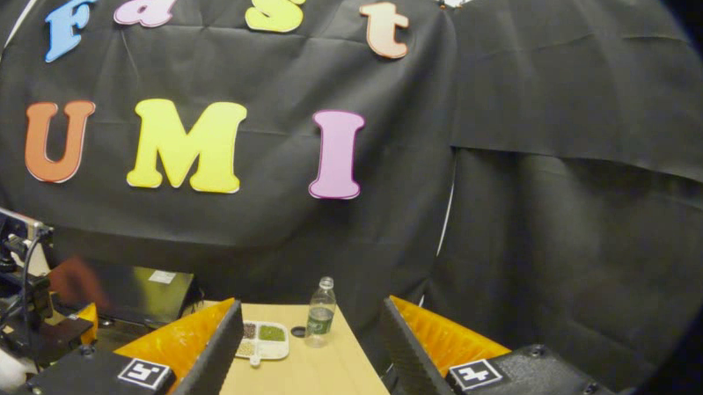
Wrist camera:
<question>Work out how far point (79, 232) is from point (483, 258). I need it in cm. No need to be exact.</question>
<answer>119 cm.</answer>
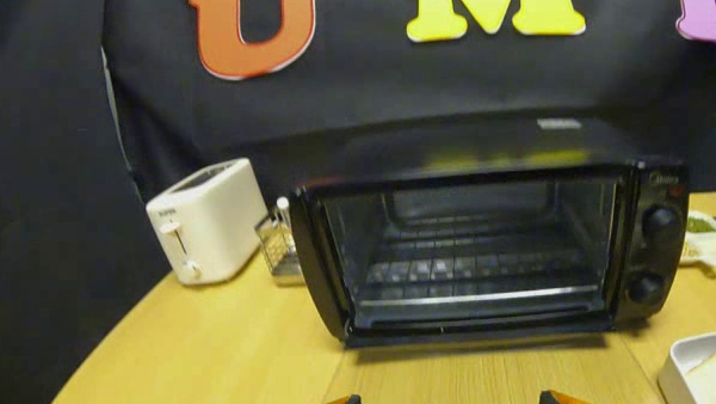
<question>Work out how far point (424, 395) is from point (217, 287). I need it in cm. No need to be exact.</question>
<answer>36 cm.</answer>
